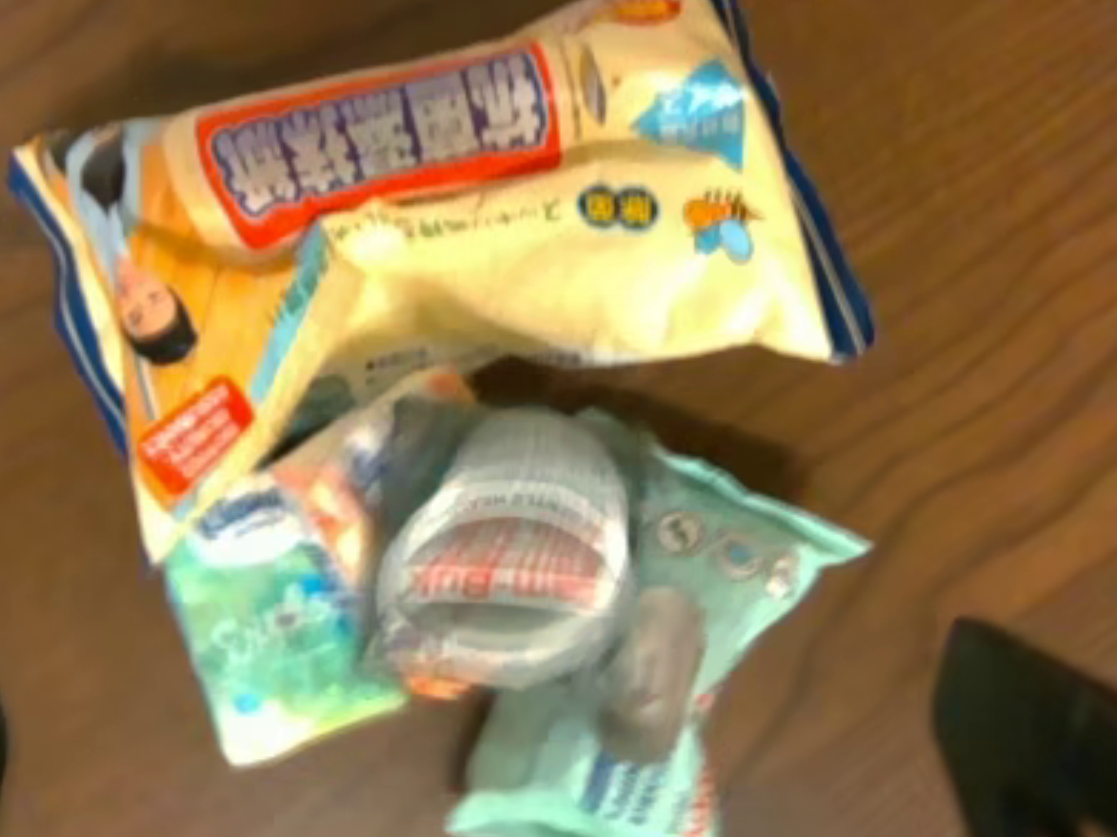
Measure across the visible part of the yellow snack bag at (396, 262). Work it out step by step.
True span ≈ 17.9 cm
Opposite edges: (79, 364), (778, 140)
Span in pixels = √((778 - 79)² + (364 - 140)²) = 734 px
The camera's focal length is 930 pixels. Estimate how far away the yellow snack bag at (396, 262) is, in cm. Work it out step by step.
Depth = focal length × true span / span in pixels = 930 × 17.9 / 734 = 22.7 cm
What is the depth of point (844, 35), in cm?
29.0
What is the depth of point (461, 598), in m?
0.212
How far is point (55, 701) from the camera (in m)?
0.272
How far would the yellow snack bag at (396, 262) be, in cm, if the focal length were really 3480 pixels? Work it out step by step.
Depth = focal length × true span / span in pixels = 3480 × 17.9 / 734 = 84.9 cm
